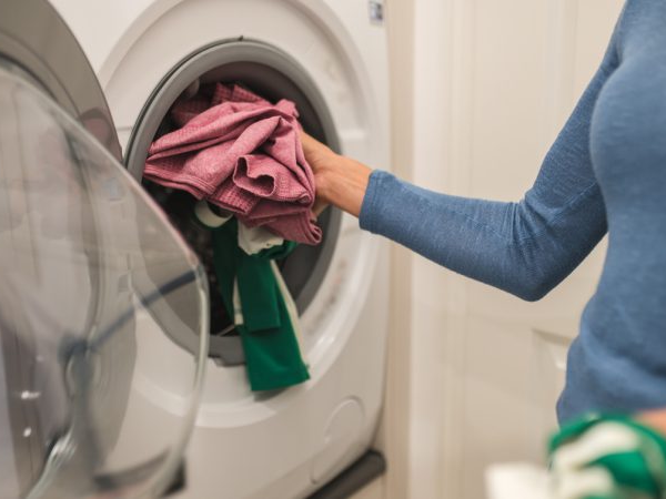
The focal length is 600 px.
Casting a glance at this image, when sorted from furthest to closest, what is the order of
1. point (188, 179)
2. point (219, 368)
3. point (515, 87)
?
point (515, 87), point (219, 368), point (188, 179)

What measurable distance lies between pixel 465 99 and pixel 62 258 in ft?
2.49

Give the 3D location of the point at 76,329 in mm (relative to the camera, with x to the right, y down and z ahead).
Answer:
(-231, 72, 543)

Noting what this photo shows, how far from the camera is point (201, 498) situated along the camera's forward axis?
777mm

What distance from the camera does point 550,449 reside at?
0.43 m

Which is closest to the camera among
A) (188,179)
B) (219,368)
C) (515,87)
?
(188,179)

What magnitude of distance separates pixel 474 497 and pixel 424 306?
0.40 meters

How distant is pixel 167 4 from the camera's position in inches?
25.2

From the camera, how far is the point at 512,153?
102 cm

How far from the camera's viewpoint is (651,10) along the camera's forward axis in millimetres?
519

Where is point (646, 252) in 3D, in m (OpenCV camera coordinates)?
(0.25, 0.00, 0.48)

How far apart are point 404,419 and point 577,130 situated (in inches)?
29.7

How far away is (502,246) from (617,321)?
195mm

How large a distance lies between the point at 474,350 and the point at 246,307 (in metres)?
0.52

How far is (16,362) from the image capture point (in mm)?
519

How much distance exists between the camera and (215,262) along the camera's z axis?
865mm

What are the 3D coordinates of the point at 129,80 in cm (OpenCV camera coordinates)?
(-21, -18, 63)

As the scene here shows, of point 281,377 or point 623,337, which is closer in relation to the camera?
point 623,337

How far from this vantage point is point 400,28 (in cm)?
104

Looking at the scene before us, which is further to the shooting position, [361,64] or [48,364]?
[361,64]

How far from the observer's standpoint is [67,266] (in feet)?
1.75

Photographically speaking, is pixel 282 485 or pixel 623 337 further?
pixel 282 485

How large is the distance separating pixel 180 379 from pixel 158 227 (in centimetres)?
15
